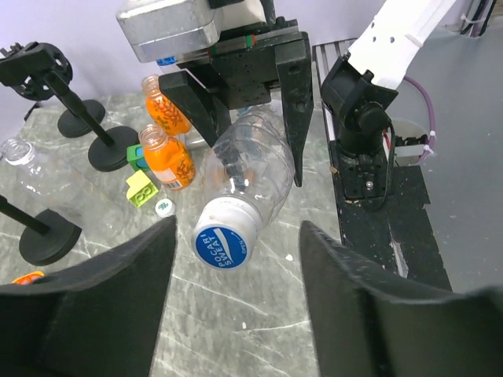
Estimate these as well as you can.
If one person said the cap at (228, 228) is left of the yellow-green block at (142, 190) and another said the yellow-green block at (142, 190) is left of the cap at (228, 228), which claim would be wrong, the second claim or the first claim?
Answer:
The first claim.
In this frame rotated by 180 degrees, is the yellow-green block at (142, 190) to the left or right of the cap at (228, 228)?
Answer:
Right.
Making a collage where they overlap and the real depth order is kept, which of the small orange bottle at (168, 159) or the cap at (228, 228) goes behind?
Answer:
The small orange bottle.
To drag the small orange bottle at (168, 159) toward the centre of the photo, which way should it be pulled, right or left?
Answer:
Right.
